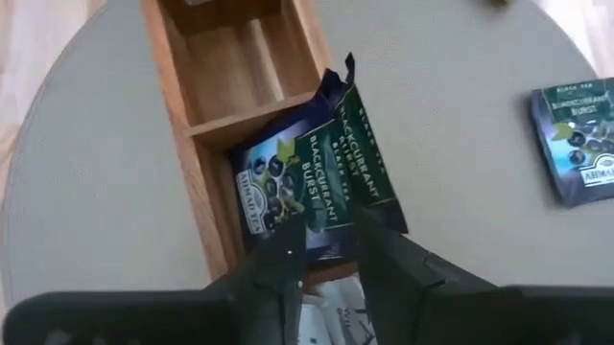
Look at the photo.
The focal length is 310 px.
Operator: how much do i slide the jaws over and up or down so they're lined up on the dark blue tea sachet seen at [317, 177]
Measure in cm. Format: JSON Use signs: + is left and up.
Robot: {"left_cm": 0.6, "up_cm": 0.9}
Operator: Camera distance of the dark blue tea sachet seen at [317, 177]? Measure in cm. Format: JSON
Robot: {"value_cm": 12.8}
